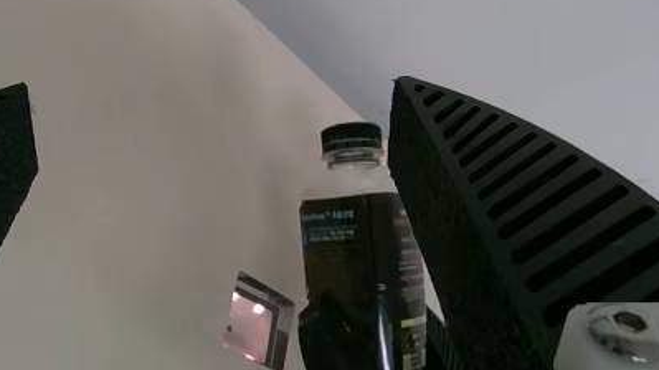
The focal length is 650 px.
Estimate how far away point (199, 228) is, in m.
0.438
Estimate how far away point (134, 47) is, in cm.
44.3
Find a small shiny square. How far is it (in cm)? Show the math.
Location: (260, 324)
Endpoints: (252, 360), (267, 286)
Apparent span = √((267 - 252)² + (360 - 286)²) = 76 px
True span ≈ 5.2 cm
Depth = focal length · true span / apparent span = 650 · 5.2 / 76 = 44.5 cm
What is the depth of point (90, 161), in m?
0.390
